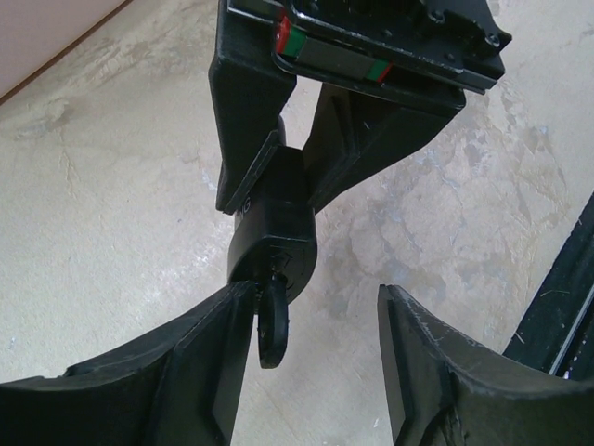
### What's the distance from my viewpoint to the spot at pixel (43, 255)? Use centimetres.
27.0

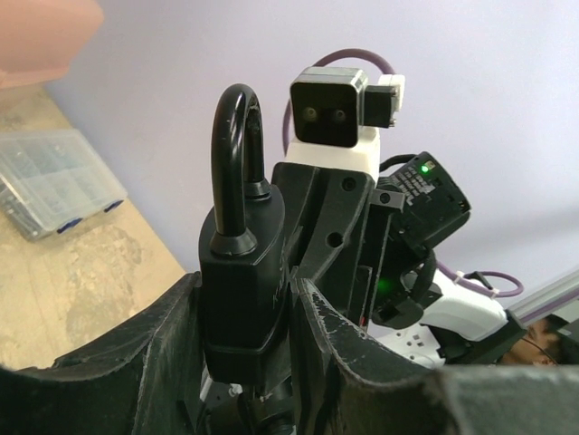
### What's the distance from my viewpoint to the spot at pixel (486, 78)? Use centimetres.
66.5

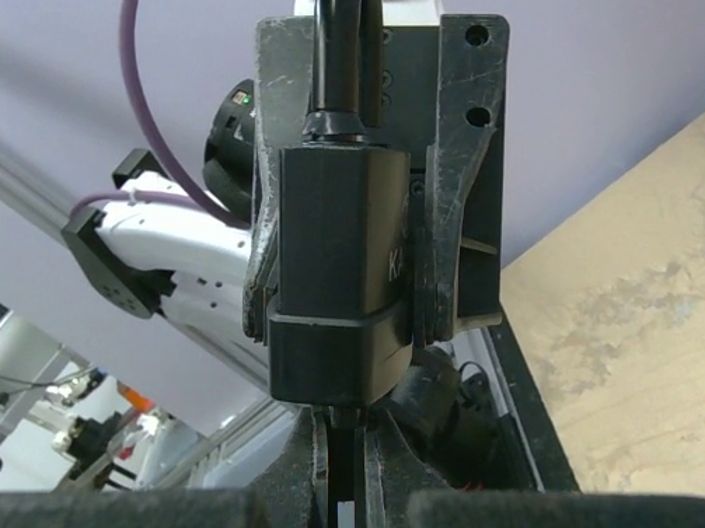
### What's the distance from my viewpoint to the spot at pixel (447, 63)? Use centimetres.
19.3

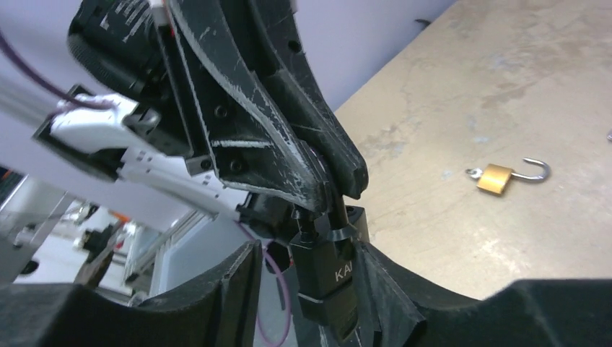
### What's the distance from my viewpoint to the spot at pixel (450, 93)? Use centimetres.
53.2

